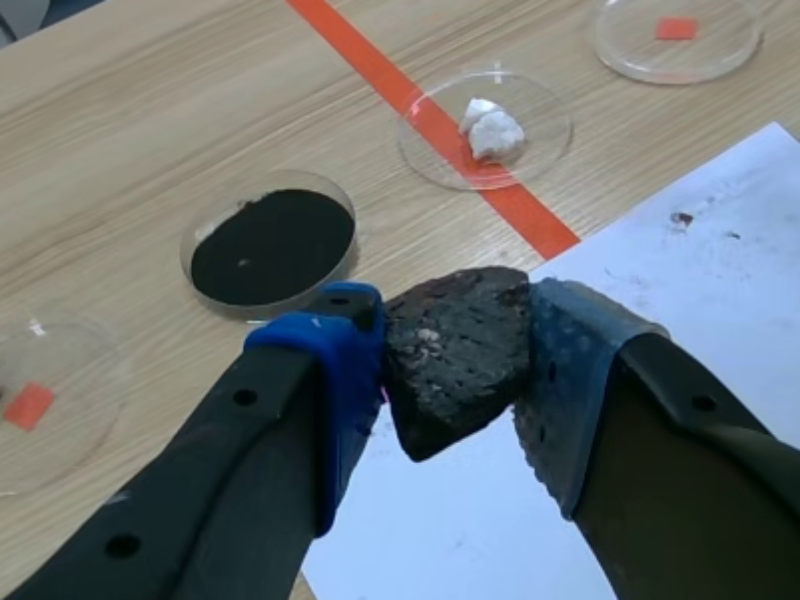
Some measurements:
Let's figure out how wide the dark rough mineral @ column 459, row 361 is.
The true width of the dark rough mineral @ column 459, row 361 is 1.0 in.

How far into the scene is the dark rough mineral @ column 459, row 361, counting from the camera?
The depth of the dark rough mineral @ column 459, row 361 is 5.5 in.

